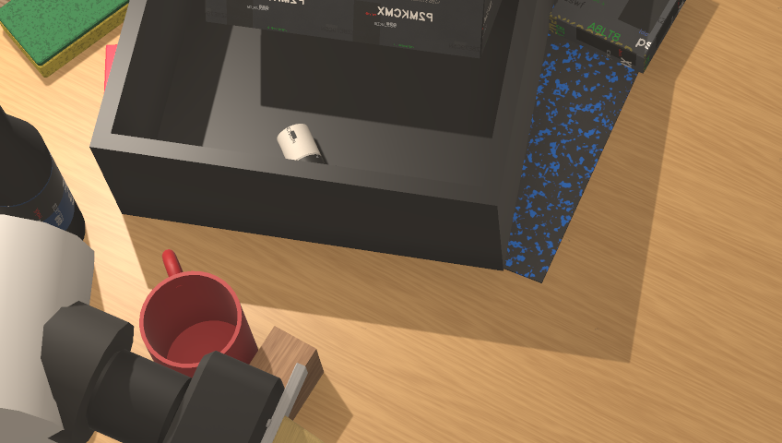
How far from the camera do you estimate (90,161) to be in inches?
66.83

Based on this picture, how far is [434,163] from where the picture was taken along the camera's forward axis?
65.68 inches

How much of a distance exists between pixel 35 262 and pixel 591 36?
597 millimetres

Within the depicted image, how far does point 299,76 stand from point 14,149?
0.28 meters

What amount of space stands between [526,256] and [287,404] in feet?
1.43

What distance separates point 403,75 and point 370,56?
0.104ft

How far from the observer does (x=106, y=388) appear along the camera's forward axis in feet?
4.02

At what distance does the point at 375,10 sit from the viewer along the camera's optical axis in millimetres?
1596

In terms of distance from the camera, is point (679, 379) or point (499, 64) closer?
point (679, 379)

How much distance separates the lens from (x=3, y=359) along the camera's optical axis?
120.1 cm

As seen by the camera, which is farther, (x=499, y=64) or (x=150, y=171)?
(x=499, y=64)

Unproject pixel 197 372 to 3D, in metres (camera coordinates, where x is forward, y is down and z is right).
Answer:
(1.230, 0.086, -0.110)

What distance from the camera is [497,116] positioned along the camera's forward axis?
5.084 feet

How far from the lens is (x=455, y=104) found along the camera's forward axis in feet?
5.54

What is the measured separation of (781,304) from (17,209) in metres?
0.56

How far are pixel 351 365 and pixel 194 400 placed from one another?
1.299 ft

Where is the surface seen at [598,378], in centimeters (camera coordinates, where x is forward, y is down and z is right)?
(159.0, 11.6, 15.2)

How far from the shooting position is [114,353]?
124.3 cm

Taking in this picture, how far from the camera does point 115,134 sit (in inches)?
61.79

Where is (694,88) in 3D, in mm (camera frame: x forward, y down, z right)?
(1679, -103, 236)
